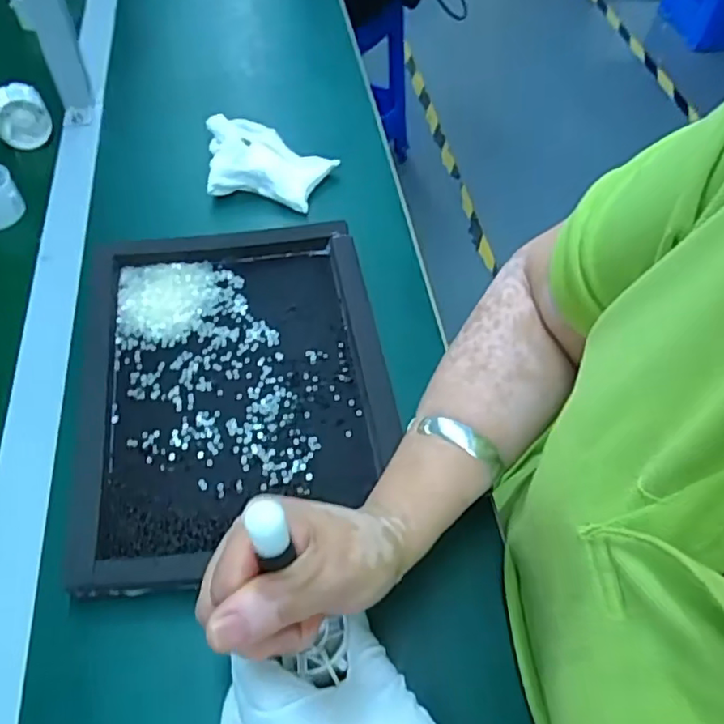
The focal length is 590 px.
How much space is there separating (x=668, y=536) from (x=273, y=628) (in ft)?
0.495

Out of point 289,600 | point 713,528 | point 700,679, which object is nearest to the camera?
point 700,679

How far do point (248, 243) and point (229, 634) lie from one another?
1.153 ft

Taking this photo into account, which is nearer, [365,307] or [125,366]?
[125,366]

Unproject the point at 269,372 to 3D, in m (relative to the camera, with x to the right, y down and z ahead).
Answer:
(-0.070, 0.010, 0.436)

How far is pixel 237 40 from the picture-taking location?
783mm

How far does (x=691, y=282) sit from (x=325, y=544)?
175 mm

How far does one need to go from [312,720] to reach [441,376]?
0.656 feet

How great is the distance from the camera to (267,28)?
2.611ft

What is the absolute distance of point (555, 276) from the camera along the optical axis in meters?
0.339

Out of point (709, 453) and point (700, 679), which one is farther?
point (709, 453)

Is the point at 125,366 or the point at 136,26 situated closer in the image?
the point at 125,366

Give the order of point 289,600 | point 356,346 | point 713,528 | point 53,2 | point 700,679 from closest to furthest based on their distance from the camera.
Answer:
point 700,679
point 713,528
point 289,600
point 356,346
point 53,2

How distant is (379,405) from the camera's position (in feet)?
1.398

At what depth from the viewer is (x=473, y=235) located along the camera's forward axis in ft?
5.520

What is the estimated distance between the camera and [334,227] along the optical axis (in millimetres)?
516

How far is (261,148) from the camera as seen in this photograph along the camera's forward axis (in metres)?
0.601

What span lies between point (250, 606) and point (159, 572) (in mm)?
125

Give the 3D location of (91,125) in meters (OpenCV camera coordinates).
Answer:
(-0.289, -0.248, 0.634)

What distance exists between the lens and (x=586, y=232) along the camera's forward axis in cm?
31.7

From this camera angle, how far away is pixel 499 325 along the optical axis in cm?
36.7

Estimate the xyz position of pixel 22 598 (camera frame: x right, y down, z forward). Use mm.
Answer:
(-247, 171, 393)

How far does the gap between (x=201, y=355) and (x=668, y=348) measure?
1.030ft
